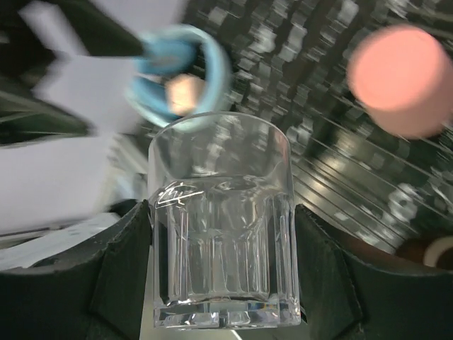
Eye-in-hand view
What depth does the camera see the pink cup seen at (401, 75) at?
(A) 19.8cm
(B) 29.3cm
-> (A)
